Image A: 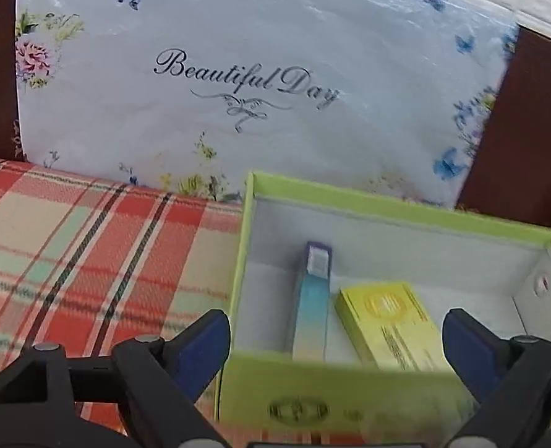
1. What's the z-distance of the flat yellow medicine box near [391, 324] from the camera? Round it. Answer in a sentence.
The depth is 34 centimetres.
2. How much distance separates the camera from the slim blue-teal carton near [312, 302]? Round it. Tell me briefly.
32 centimetres from the camera.
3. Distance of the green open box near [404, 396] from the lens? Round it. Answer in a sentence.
That's 24 centimetres.
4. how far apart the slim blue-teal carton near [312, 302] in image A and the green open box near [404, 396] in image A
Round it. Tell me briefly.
About 10 centimetres apart.
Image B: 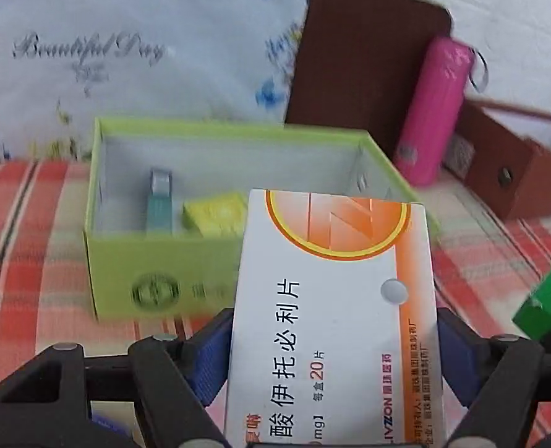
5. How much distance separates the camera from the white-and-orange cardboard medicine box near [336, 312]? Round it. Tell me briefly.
About 14 centimetres from the camera.
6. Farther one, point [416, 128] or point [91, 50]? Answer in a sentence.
I think point [416, 128].
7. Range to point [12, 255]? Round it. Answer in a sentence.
The depth is 36 centimetres.
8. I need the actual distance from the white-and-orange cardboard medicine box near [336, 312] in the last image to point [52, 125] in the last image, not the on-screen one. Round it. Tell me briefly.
~47 centimetres
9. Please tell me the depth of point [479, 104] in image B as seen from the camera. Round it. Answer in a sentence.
Point [479, 104] in image B sits about 65 centimetres away.
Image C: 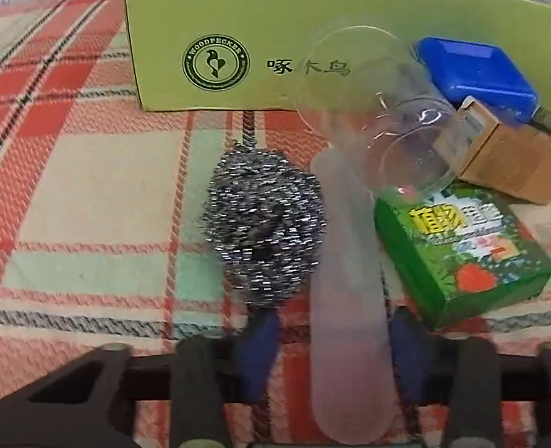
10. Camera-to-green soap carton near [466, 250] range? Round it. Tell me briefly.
Somewhere near 17 centimetres.
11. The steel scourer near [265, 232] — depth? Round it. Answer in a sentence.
I'd estimate 16 centimetres.
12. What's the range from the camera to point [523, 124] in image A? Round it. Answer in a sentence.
Point [523, 124] in image A sits about 42 centimetres away.
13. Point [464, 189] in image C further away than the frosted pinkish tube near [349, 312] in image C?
yes
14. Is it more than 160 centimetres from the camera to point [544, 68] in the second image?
no
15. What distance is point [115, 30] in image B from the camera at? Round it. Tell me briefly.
Roughly 44 centimetres.
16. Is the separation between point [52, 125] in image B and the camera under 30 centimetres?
no
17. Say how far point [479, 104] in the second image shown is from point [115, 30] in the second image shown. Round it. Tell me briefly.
Approximately 54 centimetres.
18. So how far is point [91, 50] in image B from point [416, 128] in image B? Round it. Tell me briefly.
Straight line: 41 centimetres.
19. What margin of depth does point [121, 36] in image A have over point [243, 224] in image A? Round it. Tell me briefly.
By about 9 centimetres.
